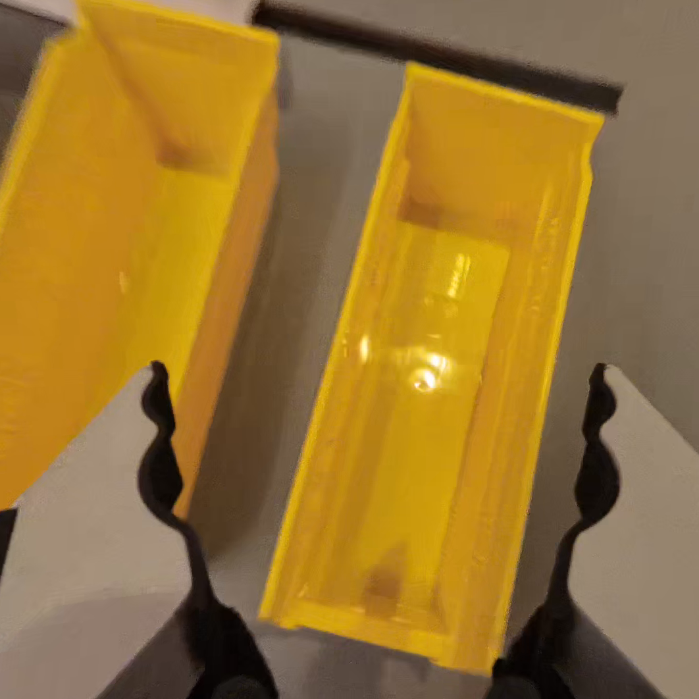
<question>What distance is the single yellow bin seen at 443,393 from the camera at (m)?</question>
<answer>0.346 meters</answer>
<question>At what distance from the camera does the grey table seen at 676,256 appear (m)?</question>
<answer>0.372 meters</answer>
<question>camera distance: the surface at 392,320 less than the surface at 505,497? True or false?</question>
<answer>False</answer>
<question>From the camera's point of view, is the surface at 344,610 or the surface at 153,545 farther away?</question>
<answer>The surface at 344,610</answer>
